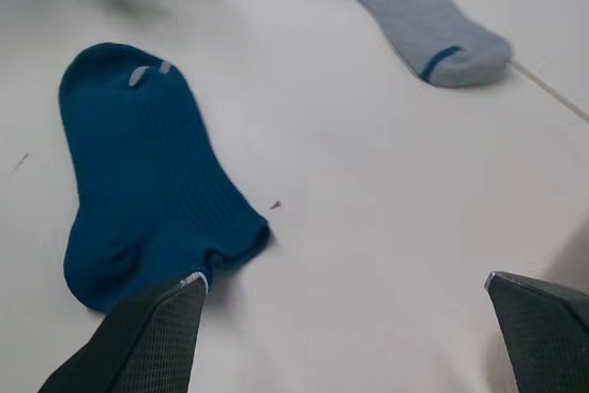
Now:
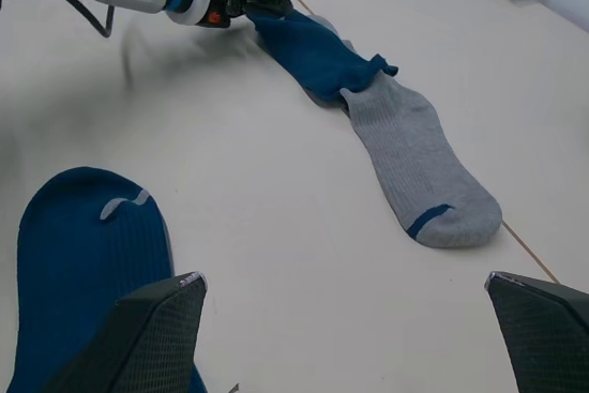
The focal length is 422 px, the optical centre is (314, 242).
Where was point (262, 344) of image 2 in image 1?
[295, 169]
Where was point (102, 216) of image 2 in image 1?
[131, 83]
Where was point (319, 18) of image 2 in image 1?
out of view
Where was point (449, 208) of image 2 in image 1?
[458, 50]
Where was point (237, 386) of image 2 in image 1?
[278, 202]
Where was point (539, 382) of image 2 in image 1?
on the gripper
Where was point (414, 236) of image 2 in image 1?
[426, 77]
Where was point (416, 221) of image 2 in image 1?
[427, 64]
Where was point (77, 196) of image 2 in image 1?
[105, 70]
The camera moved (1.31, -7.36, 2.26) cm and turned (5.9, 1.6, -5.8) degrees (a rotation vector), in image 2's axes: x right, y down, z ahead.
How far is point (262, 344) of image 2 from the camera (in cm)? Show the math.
Same point in image 1: (295, 169)
Lens distortion: small
Without the rotation = (295, 169) rotated by (-5.9, -1.6, 5.8) degrees = (289, 211)
Disparity in y = 211 - 344 = -133 px
Pixels from centre = 211 - 242 = -31 px
Depth = (focal length * move down - pixels from centre * move ahead) / disparity = (422 * (-7.36) - (-31) * 2.26) / (-133) = (-3105.92 - (-70.06)) / (-133) = -3035.86 / (-133) = 22.8 cm
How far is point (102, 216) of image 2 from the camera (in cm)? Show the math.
Same point in image 1: (131, 83)
Lens distortion: small
Without the rotation = (131, 83) rotated by (-5.9, -1.6, 5.8) degrees = (138, 112)
Disparity in y = 112 - 216 = -104 px
Pixels from centre = 112 - 242 = -130 px
Depth = (focal length * move down - pixels from centre * move ahead) / disparity = (422 * (-7.36) - (-130) * 2.26) / (-104) = (-3105.92 - (-293.8)) / (-104) = -2812.12 / (-104) = 27.0 cm
